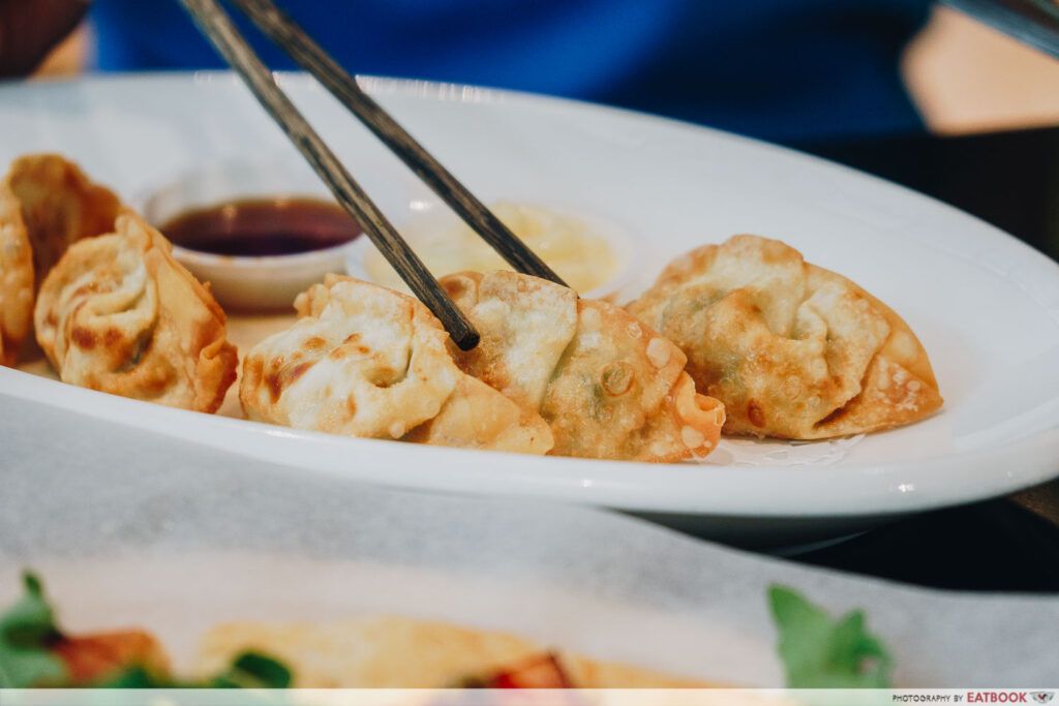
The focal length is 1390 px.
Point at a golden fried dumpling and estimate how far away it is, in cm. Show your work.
Position in the image: (789, 343)
Opposite edges: (656, 281), (935, 408)
Size in pixels = sqrt((935 - 656)^2 + (408 - 281)^2) = 307 px
True size: about 7.3 cm
Depth = focal length * true size / size in pixels = 1390 * 7.3 / 307 = 33.1 cm
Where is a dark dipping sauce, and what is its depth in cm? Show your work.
Position in the image: (263, 227)
Opposite edges: (161, 229), (356, 223)
Size in pixels = sqrt((356 - 161)^2 + (229 - 223)^2) = 195 px
True size: about 6.1 cm
Depth = focal length * true size / size in pixels = 1390 * 6.1 / 195 = 43.5 cm
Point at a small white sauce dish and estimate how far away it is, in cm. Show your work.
Position in the image: (247, 270)
Opposite edges: (171, 181), (319, 280)
Size in pixels = sqrt((319 - 171)^2 + (280 - 181)^2) = 178 px
True size: about 5.2 cm
Depth = focal length * true size / size in pixels = 1390 * 5.2 / 178 = 40.6 cm
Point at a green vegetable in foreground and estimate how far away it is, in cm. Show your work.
Position in the image: (826, 646)
Opposite edges: (768, 604), (888, 685)
Size in pixels = sqrt((888 - 768)^2 + (685 - 604)^2) = 145 px
True size: about 2.6 cm
Depth = focal length * true size / size in pixels = 1390 * 2.6 / 145 = 24.9 cm
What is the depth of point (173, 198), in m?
0.435
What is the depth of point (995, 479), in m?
0.282
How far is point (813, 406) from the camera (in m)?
0.327
